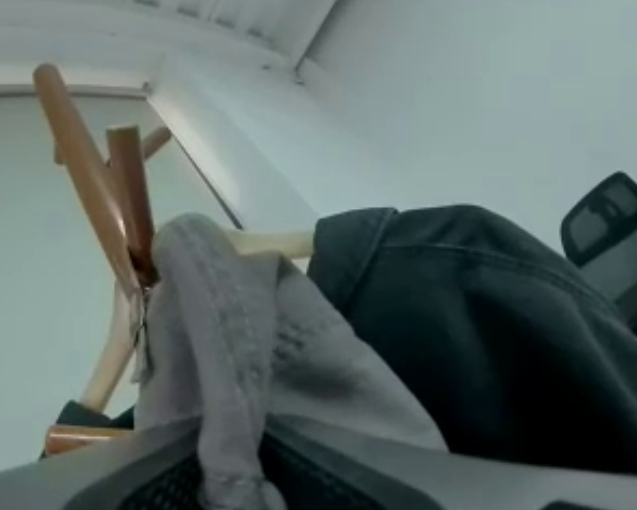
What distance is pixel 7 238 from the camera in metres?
0.524

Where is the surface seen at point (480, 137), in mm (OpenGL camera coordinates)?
(855, 593, -1625)

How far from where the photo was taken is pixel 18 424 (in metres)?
0.360

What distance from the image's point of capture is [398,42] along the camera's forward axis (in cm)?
168.3

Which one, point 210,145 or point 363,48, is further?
point 363,48

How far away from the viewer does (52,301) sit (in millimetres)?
528

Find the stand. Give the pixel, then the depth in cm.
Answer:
[80, 160], 20.9 cm

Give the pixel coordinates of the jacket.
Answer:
(499,340)

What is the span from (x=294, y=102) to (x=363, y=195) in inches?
28.14

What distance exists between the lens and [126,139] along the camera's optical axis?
126 mm

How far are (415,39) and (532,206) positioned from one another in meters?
1.060

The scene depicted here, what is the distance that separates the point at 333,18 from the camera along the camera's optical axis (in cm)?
181.3

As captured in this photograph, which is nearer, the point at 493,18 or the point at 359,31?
the point at 493,18

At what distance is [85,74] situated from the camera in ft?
3.133

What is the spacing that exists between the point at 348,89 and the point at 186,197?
137.4 centimetres

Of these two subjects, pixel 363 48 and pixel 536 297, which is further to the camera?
pixel 363 48

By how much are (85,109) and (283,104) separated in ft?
2.915

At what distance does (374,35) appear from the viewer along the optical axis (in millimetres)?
1734

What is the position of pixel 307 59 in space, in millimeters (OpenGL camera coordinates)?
(-24, 1285, -1974)
